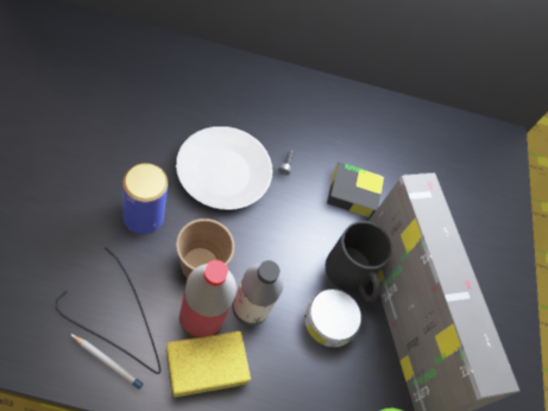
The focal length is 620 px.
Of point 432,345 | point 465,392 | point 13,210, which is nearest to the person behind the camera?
point 465,392

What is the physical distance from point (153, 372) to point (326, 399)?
0.846 feet

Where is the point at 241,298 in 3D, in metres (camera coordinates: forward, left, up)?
(0.909, 0.047, -0.135)

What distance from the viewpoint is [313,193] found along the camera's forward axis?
1.110m

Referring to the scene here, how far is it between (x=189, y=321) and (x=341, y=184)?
0.374m

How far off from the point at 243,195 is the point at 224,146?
106mm

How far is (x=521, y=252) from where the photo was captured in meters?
1.141

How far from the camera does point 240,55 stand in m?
1.231

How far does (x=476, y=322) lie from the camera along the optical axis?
0.837m

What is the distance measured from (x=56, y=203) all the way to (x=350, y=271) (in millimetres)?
487

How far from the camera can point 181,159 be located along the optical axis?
1.063 m

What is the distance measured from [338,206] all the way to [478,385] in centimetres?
40.2

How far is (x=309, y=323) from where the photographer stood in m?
0.968

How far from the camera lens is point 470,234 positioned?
1137 mm

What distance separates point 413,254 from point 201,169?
0.392m

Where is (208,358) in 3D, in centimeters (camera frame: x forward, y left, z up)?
(90.3, 9.5, -21.9)

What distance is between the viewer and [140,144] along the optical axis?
1085 millimetres

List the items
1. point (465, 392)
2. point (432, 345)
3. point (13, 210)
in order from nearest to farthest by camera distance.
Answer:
point (465, 392), point (432, 345), point (13, 210)

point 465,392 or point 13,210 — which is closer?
point 465,392

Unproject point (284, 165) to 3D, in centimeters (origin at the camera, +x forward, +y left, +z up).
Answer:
(109.9, -1.9, 7.1)

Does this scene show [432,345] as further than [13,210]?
No

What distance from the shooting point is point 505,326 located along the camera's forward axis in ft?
3.491

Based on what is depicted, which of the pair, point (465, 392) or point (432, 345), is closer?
point (465, 392)
